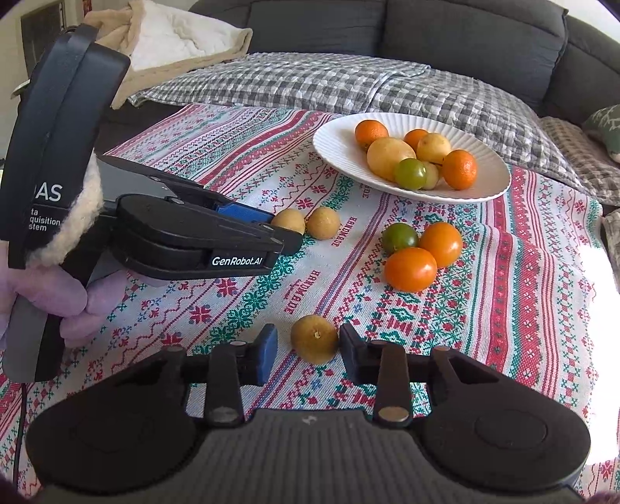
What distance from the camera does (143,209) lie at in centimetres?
9.5

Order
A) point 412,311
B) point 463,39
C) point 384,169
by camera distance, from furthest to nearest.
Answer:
point 463,39 → point 384,169 → point 412,311

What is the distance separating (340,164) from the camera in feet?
0.81

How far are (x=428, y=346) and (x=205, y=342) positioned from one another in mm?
135

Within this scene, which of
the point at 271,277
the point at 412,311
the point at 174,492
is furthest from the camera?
the point at 271,277

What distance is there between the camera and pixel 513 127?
1.022 feet

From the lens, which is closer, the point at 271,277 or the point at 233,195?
the point at 271,277

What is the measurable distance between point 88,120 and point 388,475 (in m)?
0.12

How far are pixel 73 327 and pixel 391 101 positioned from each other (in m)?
0.47

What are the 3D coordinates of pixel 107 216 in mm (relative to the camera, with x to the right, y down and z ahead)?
(-74, -17, 87)

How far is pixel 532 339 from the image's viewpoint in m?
0.15

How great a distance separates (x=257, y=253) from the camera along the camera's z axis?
0.13 metres

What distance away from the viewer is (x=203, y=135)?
0.39 metres

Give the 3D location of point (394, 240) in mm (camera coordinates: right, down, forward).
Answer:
(63, -16, 202)

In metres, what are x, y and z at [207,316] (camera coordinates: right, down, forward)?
(-0.065, 0.035, 0.179)

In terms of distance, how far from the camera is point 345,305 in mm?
181

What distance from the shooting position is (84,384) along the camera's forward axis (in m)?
0.13

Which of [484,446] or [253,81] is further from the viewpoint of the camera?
[253,81]

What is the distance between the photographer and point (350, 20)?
71.7 cm

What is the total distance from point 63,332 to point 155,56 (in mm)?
1197

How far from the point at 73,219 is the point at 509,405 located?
13.9cm

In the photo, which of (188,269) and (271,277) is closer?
(188,269)
